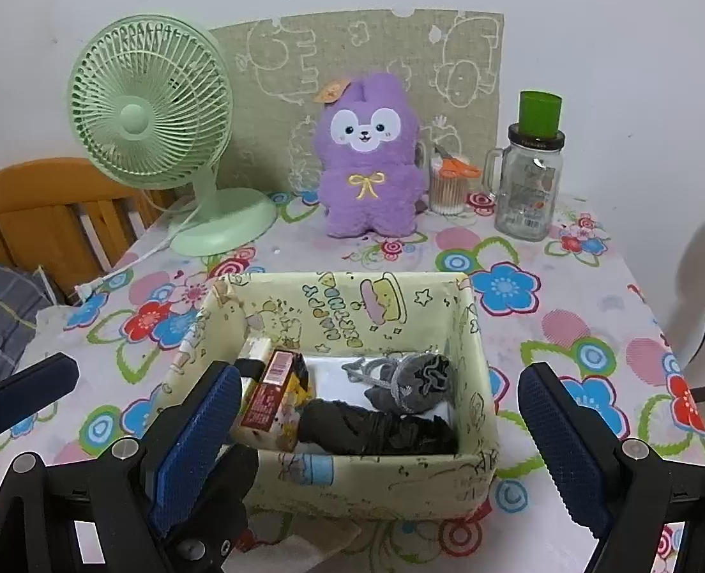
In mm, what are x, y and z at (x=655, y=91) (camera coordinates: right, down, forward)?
(470, -299, 420)

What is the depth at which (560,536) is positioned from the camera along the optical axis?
0.670 feet

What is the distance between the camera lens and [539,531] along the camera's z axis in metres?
0.21

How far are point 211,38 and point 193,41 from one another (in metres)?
0.02

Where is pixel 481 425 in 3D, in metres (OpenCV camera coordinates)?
(0.066, 0.074, 0.190)

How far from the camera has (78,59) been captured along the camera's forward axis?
0.30 metres

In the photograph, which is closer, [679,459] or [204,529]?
[204,529]

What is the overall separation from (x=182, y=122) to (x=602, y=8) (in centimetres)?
57.6

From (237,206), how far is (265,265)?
0.14m

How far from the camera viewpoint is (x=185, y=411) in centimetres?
9.0

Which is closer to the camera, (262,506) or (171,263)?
(262,506)

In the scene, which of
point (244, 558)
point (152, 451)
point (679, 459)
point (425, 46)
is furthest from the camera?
point (425, 46)

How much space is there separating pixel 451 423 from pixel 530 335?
0.15 meters

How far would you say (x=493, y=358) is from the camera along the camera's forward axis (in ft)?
1.11

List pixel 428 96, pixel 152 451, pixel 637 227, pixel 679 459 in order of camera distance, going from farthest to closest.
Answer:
pixel 637 227, pixel 428 96, pixel 679 459, pixel 152 451

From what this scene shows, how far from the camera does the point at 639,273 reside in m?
0.63

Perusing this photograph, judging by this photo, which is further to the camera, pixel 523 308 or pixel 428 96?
pixel 428 96

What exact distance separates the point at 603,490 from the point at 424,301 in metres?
0.24

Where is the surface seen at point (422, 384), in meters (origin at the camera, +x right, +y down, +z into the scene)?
(0.046, 0.067, 0.257)

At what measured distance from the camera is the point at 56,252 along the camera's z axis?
0.78 metres

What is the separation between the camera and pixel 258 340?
301 mm

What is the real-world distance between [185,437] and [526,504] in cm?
25.0

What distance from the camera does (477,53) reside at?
0.46 metres
